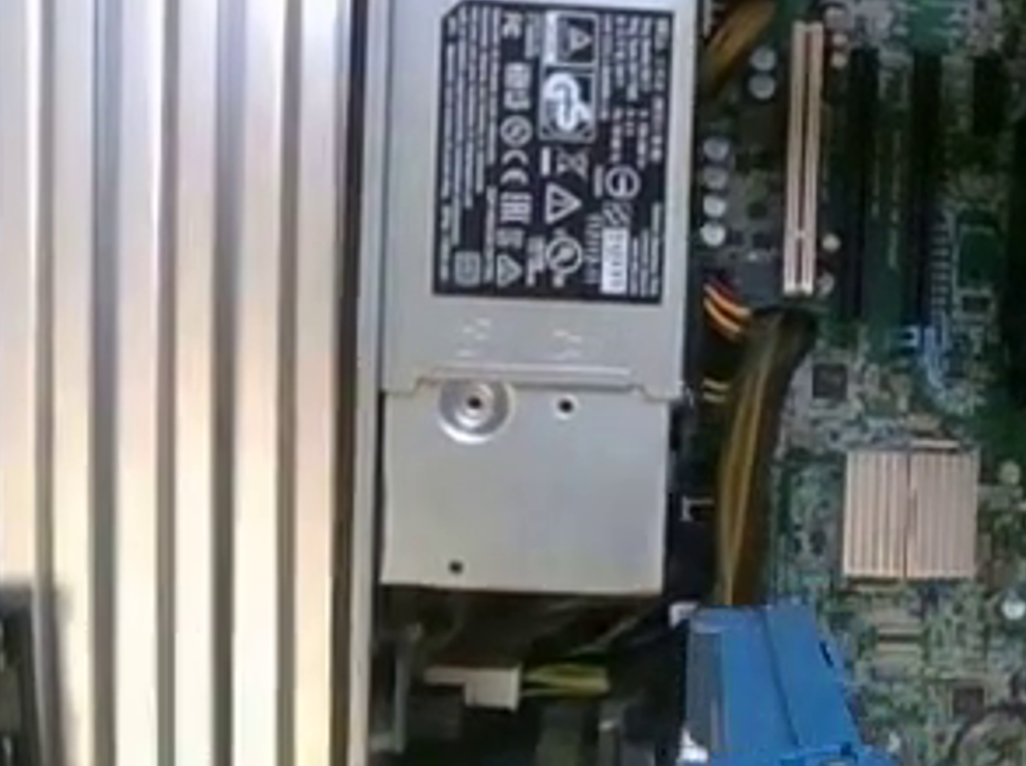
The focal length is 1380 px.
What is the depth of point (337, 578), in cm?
30.2
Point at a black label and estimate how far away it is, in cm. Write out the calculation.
Location: (551, 89)
Edge pixels: (548, 299), (559, 9)
Apparent size = √((559 - 548)² + (299 - 9)²) = 290 px
Actual size ≈ 6.3 cm
Distance = focal length · actual size / apparent size = 1380 · 6.3 / 290 = 30.0 cm
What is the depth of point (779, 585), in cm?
46.3
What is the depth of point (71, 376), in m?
0.465
